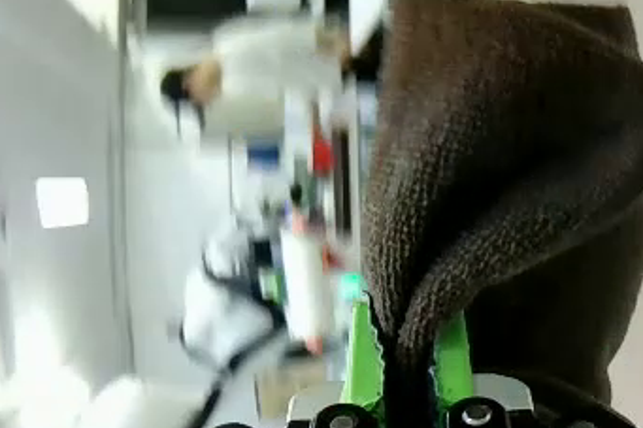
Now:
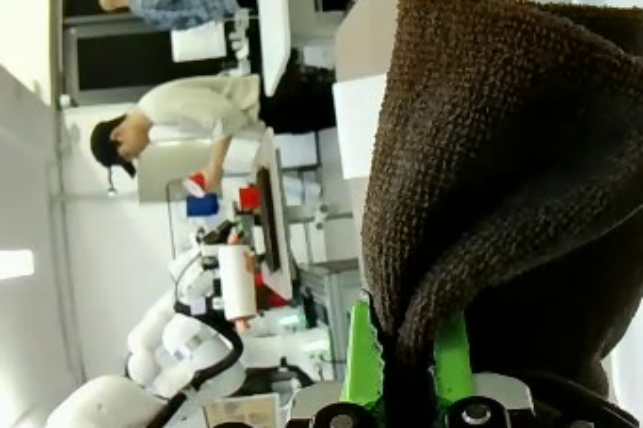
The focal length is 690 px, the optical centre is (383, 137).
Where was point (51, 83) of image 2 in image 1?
[119, 20]
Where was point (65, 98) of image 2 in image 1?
[132, 38]
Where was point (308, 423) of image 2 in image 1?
on the gripper
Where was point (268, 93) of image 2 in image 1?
[355, 48]
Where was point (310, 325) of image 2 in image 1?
hidden
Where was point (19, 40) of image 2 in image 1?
out of view
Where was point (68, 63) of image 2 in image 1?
out of view
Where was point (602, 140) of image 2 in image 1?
moved
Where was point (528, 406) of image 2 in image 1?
on the gripper
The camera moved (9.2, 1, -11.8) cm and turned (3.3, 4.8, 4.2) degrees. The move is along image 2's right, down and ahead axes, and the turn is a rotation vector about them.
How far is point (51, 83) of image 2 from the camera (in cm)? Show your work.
In image 1: (119, 20)
Lens distortion: too large to triangulate
Estimated depth ~ 472.6 cm
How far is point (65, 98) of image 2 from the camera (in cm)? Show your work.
In image 1: (132, 38)
Lens distortion: too large to triangulate
Estimated depth ~ 495.9 cm
